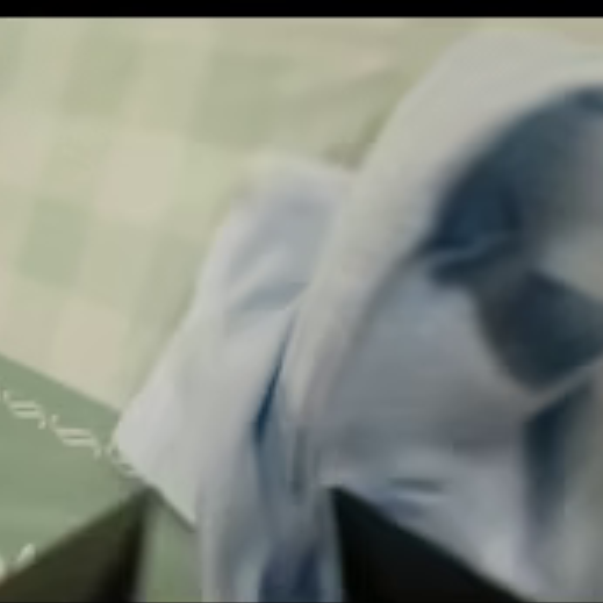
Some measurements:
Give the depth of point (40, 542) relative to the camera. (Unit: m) 0.347 m
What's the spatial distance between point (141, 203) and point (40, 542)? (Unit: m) 0.159 m
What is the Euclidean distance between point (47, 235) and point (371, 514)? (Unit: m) 0.256 m
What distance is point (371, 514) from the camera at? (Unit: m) 0.175 m
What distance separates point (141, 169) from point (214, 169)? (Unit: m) 0.041 m
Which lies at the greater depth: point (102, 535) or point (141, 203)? Point (141, 203)
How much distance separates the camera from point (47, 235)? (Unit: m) 0.376 m
